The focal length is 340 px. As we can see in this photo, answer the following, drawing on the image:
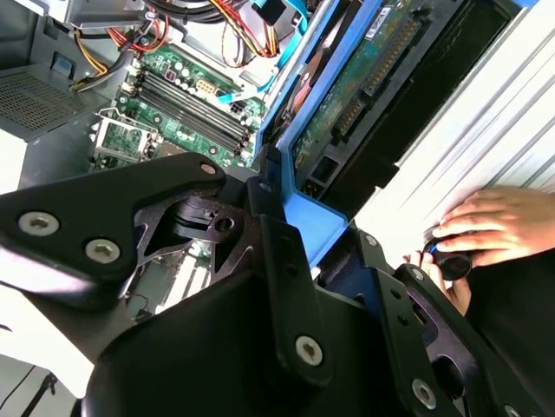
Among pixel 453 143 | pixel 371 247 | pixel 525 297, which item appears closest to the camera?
pixel 371 247

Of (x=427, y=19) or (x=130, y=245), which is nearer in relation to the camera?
(x=130, y=245)

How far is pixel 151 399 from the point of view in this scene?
0.05 m

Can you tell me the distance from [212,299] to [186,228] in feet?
0.14

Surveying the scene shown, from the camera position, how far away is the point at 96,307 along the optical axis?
0.07 m

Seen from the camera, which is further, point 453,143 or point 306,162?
point 453,143

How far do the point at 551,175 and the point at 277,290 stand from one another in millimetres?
508

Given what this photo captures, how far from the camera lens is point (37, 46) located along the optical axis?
1.264 ft

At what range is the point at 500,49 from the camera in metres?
0.37

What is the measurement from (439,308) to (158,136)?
38.6 cm

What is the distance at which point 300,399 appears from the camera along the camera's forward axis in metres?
0.06

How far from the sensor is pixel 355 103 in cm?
12.6

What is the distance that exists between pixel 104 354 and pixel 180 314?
1.5cm

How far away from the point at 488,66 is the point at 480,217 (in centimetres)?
17.7

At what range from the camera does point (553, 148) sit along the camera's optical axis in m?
0.42

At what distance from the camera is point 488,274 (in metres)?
0.55

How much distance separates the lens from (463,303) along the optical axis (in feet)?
1.57

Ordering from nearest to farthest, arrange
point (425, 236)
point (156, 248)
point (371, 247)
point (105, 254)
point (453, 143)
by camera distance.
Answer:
point (105, 254)
point (156, 248)
point (371, 247)
point (453, 143)
point (425, 236)

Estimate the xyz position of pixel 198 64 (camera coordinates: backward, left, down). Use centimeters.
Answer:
(-38.4, 8.8, -15.9)

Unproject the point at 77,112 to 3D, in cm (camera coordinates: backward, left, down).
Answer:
(-35.5, 20.7, -9.8)

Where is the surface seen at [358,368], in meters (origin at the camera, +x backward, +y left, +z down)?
(-0.075, -0.018, 0.036)

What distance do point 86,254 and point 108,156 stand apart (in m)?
0.41

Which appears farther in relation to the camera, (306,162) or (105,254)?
(306,162)
